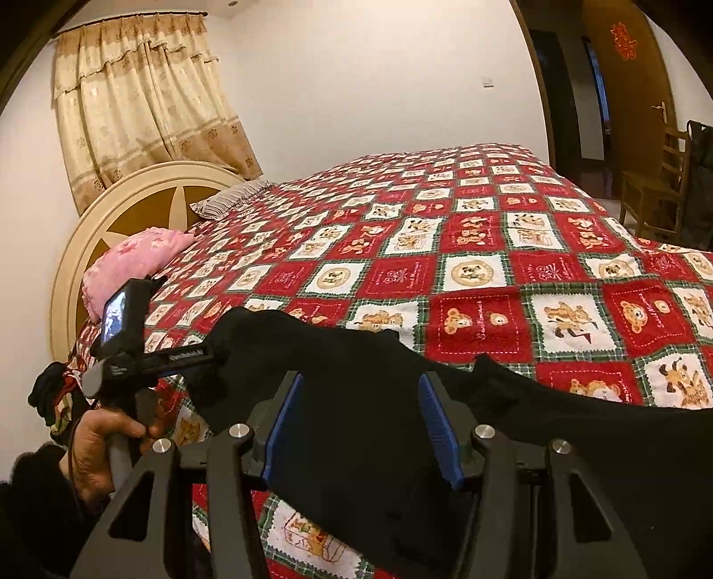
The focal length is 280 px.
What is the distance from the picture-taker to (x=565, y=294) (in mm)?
221

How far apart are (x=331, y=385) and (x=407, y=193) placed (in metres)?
0.549

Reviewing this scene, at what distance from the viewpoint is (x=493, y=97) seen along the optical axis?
1.489 meters

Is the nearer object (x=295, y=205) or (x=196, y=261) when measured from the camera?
(x=196, y=261)

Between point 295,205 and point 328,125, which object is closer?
point 295,205

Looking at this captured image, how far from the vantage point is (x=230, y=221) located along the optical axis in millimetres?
1126

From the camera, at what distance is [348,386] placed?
0.211m

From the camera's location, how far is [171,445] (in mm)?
62

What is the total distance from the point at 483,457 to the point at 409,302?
23.1cm

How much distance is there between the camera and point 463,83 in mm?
1493

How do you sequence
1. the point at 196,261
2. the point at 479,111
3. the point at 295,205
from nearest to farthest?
the point at 196,261
the point at 295,205
the point at 479,111

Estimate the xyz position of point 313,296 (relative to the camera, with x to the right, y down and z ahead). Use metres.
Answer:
(-0.061, -0.014, 0.366)

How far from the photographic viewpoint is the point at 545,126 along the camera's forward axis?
57.75 inches

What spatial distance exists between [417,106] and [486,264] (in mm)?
2087

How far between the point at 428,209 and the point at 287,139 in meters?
2.102

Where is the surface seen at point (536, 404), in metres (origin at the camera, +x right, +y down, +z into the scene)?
(0.116, 0.064, 0.144)

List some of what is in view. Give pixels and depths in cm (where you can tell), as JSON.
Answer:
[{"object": "door", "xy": [624, 89]}, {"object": "wooden chair", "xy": [660, 192]}, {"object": "pants", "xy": [357, 401], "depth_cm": 19.9}, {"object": "striped pillow", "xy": [232, 201], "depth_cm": 151.2}, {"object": "round headboard", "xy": [134, 201]}, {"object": "bed cover", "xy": [490, 267], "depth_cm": 29.7}]

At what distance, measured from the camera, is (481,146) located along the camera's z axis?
39.07 inches
